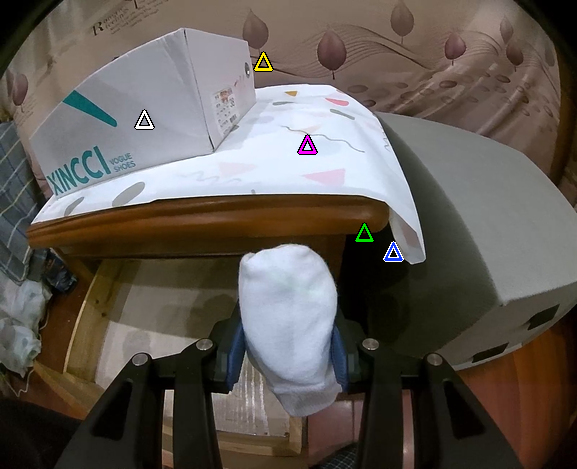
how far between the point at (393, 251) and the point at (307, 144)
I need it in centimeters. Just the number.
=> 20.8
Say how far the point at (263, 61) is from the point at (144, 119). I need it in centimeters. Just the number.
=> 34.9
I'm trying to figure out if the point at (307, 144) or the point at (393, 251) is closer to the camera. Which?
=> point at (307, 144)
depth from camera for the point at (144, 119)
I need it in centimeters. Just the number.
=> 13.2
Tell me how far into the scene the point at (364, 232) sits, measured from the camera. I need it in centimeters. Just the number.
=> 12.7
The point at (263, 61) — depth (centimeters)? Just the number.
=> 33.9
